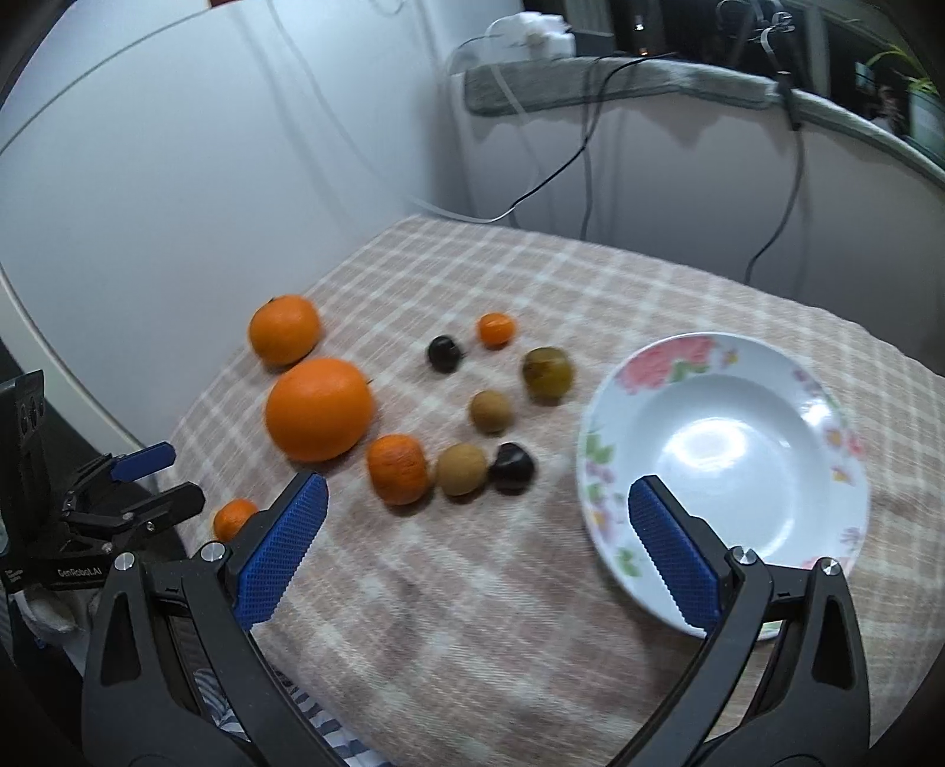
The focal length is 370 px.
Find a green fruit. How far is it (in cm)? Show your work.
Position in the image: (546, 369)
Endpoints: (548, 347), (548, 399)
Span in pixels = 399 - 347 = 52 px
Actual span ≈ 3.2 cm
Depth = focal length × actual span / span in pixels = 370 × 3.2 / 52 = 22.8 cm
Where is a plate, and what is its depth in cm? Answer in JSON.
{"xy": [743, 435], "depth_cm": 17.2}
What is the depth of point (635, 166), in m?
0.386
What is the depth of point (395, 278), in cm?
37.1
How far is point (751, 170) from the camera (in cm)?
28.5
